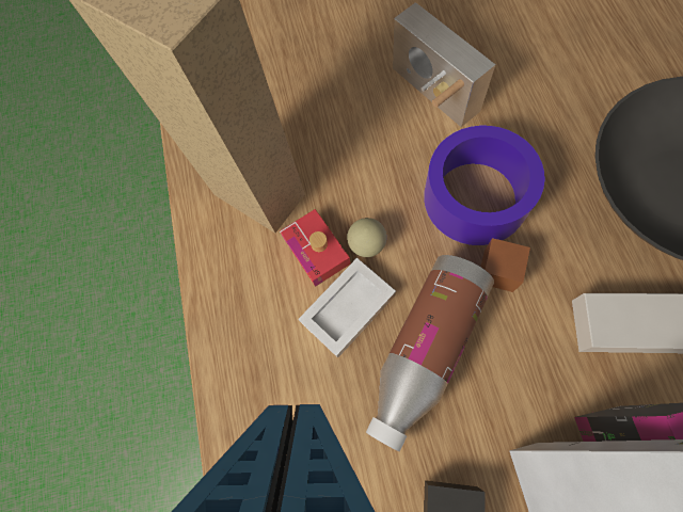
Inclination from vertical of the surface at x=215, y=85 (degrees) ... 0
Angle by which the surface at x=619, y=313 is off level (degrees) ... 0
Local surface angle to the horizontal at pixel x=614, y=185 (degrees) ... 37
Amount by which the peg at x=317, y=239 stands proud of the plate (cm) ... 1
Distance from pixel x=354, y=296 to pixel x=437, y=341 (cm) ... 9
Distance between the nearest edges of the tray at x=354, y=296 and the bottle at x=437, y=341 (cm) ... 2
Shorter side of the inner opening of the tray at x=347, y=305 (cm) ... 3
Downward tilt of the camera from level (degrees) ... 70
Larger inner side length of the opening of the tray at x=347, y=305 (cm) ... 6
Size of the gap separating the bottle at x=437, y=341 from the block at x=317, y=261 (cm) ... 7
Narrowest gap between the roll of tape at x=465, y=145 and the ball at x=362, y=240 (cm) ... 5
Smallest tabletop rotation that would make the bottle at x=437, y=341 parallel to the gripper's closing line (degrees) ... 60
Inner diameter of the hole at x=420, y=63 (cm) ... 3
